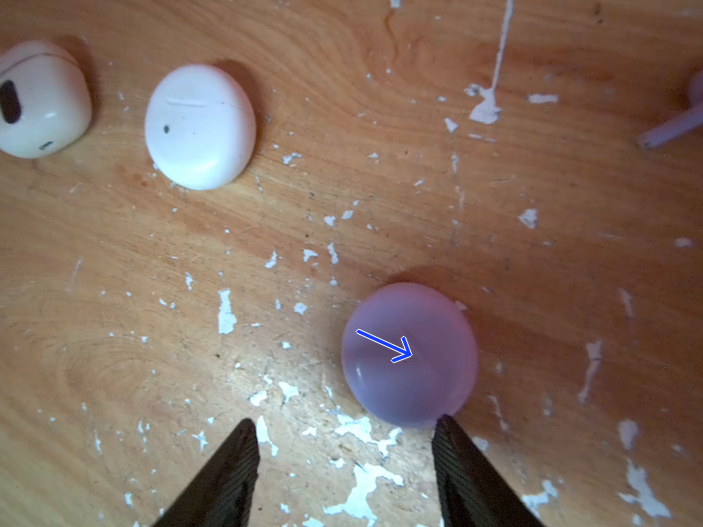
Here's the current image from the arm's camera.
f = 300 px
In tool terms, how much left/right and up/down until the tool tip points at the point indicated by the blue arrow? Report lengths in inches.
right: 0.9; up: 0.5
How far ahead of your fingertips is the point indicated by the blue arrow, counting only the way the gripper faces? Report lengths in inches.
0.7
